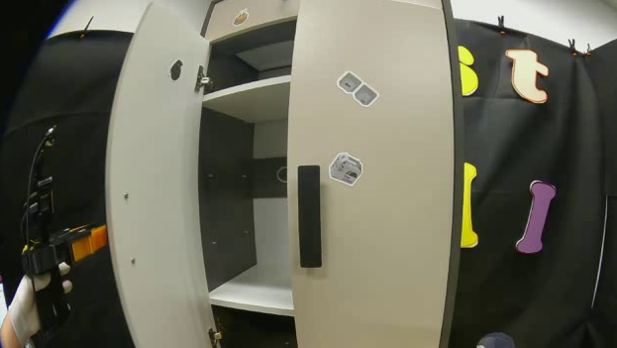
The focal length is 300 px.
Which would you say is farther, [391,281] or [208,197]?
[208,197]

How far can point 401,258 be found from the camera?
1.365 feet

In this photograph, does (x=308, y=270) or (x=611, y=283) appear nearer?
(x=308, y=270)

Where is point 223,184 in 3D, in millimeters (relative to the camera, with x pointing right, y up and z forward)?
(-195, -17, 672)

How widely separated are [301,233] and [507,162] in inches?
32.90

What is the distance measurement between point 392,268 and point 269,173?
18.95 inches

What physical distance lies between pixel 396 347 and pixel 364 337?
6.1cm

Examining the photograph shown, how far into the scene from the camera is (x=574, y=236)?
29.99 inches

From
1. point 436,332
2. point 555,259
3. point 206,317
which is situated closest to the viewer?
point 436,332

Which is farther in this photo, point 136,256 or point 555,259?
point 555,259

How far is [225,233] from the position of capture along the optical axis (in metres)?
0.668

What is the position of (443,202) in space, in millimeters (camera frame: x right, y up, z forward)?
(200, -41, 418)

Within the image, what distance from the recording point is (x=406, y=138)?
43.6 centimetres

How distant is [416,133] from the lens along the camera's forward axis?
434mm

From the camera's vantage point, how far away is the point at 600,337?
1.796ft

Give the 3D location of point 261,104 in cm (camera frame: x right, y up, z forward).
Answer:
(-10.4, 17.9, 62.9)

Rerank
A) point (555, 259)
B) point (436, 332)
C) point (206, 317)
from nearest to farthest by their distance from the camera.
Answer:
1. point (436, 332)
2. point (206, 317)
3. point (555, 259)

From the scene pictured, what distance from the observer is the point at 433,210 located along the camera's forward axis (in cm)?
41.9

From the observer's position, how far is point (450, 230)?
1.350 feet

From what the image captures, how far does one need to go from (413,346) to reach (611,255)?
100.7cm

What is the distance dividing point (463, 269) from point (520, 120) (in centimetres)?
66.8

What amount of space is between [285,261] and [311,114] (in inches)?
19.90

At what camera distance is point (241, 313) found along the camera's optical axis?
0.668 m
